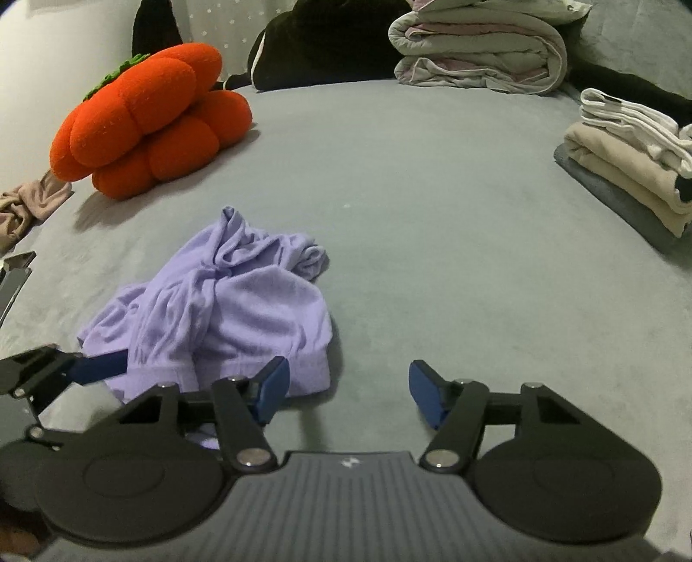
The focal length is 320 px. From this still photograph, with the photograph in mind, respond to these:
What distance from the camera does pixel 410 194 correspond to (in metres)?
0.33

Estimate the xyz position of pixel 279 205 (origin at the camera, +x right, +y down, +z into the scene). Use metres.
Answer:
(-0.081, -0.092, 0.351)

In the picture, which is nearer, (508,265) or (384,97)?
(508,265)

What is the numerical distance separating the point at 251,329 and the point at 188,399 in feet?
0.27

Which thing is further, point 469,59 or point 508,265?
point 469,59

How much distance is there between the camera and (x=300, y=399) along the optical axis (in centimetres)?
18.5

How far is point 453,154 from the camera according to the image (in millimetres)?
403

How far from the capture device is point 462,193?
1.070ft

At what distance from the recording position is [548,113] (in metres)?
0.53

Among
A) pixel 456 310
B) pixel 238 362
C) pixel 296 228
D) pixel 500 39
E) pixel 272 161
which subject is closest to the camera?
pixel 238 362

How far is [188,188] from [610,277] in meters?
0.55

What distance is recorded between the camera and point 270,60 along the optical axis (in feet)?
2.78

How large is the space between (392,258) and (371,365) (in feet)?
0.33

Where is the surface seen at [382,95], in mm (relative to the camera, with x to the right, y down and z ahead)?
(78, -472, 692)

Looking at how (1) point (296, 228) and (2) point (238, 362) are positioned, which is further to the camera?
(1) point (296, 228)

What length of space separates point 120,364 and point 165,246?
21.6cm

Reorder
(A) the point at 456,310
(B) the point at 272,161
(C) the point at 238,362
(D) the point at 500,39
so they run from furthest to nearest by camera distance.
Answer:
(D) the point at 500,39 → (B) the point at 272,161 → (A) the point at 456,310 → (C) the point at 238,362

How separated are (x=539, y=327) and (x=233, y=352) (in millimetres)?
202

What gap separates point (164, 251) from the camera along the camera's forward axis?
32.2 cm

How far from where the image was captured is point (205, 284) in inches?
6.67

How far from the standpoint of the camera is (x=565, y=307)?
0.21 metres

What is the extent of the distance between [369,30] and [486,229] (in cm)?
84.9

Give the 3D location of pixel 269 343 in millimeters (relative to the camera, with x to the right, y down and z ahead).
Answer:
(-43, 30, 165)
